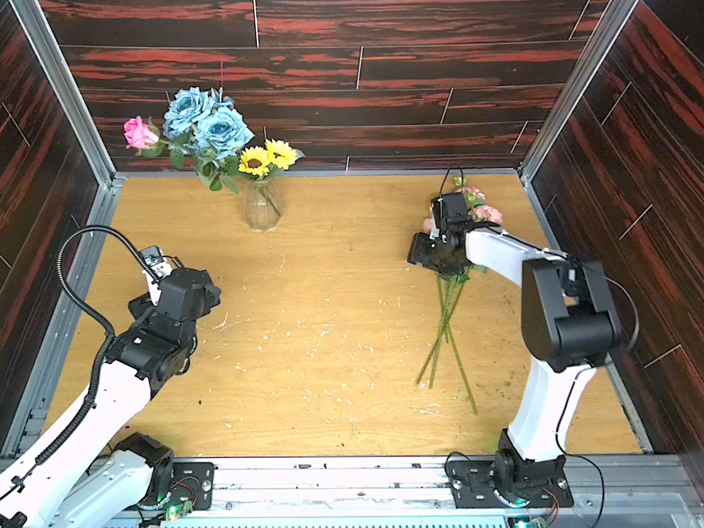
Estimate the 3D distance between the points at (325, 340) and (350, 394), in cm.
11.7
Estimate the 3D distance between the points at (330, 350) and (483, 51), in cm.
72.6
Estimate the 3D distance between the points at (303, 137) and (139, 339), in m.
0.722
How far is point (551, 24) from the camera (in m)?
0.923
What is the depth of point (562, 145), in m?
1.101
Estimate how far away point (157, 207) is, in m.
1.149
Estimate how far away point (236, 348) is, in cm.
91.6
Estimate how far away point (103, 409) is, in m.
0.495
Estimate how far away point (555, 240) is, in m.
1.140
